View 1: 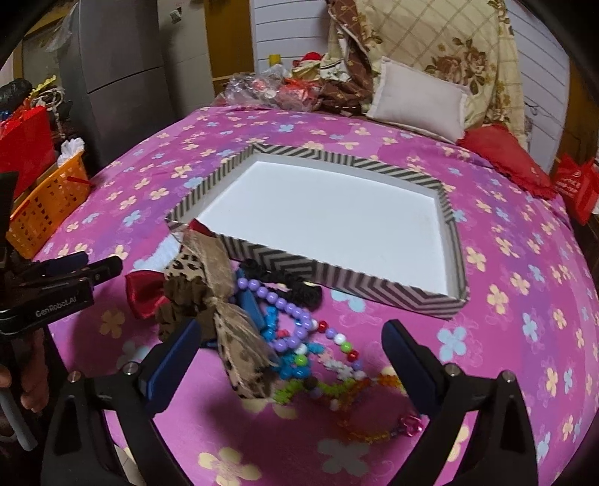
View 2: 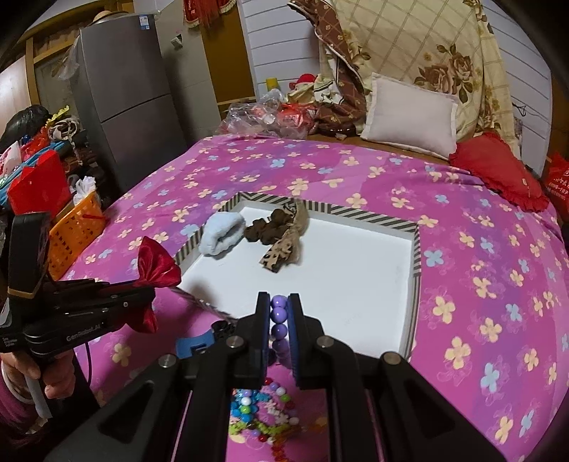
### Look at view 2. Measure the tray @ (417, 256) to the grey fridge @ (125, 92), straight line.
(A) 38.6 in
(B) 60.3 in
(B) 60.3 in

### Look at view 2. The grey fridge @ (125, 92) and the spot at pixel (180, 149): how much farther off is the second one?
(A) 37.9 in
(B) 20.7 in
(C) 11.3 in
(B) 20.7 in

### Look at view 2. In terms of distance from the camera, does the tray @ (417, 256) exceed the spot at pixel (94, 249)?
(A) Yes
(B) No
(B) No

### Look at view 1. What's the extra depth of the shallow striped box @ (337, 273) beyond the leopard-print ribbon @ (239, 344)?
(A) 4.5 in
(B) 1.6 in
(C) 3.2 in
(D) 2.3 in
(D) 2.3 in

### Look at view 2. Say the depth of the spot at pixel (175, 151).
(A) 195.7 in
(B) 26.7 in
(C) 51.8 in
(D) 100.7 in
(C) 51.8 in

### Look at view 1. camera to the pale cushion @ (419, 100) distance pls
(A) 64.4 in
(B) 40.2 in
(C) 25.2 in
(C) 25.2 in

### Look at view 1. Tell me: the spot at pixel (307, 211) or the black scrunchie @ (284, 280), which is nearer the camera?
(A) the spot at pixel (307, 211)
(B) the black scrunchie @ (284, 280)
(B) the black scrunchie @ (284, 280)

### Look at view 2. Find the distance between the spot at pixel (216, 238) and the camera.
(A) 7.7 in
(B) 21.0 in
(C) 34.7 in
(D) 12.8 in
(D) 12.8 in

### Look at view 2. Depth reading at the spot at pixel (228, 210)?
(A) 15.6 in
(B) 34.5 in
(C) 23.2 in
(A) 15.6 in

